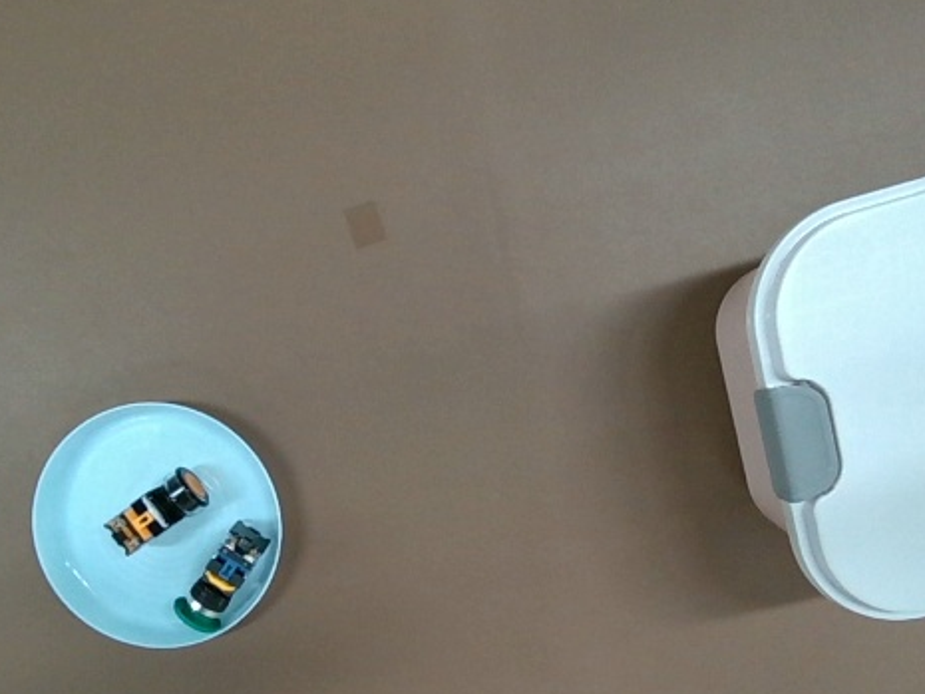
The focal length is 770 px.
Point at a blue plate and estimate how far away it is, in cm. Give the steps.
Location: (130, 446)
Endpoints: (32, 525), (281, 525)
Span in the image = 281 − 32 = 249 px
Real span ≈ 18.5 cm
Distance from the camera = focal length × real span / span in the image = 770 × 18.5 / 249 = 57.2 cm
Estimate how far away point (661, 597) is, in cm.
58.5
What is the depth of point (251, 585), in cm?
57.2
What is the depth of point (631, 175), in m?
0.549
